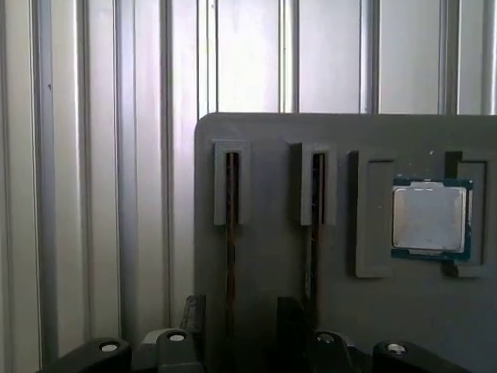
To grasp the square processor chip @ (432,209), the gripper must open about 3.3 cm.
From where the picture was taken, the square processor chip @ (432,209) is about 17.8 cm away.
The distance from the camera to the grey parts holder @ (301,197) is 16.7 cm.
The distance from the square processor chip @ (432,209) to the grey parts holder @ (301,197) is 6.3 cm.
